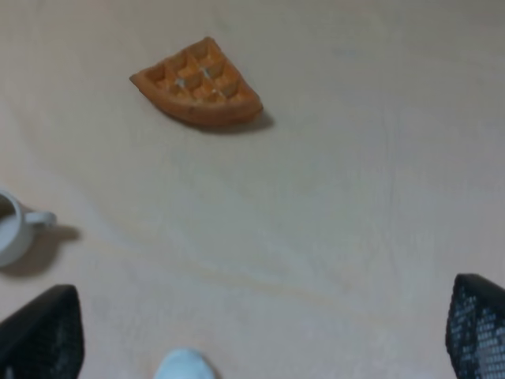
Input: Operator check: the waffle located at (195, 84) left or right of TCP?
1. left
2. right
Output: 1
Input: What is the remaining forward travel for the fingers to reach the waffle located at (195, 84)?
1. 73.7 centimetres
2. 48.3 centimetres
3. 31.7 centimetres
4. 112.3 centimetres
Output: 3
